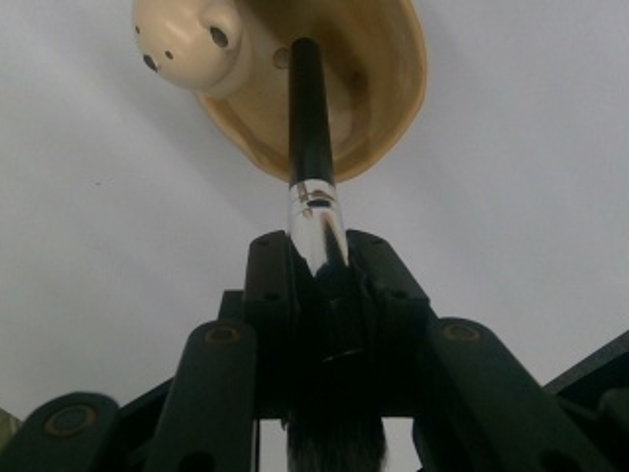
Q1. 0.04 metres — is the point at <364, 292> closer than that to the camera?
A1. No

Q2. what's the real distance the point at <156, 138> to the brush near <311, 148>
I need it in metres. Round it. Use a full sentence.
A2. A straight line from the point at <156, 138> to the brush near <311, 148> would be 0.11 metres long.

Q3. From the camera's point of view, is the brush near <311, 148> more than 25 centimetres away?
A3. No

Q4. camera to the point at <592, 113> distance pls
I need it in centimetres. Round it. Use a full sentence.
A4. Along the camera's viewing axis, the point at <592, 113> is 23 centimetres out.

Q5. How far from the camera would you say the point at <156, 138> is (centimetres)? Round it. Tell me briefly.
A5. The point at <156, 138> sits 20 centimetres from the camera.

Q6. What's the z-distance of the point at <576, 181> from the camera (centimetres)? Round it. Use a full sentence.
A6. In this image, the depth of the point at <576, 181> is roughly 25 centimetres.

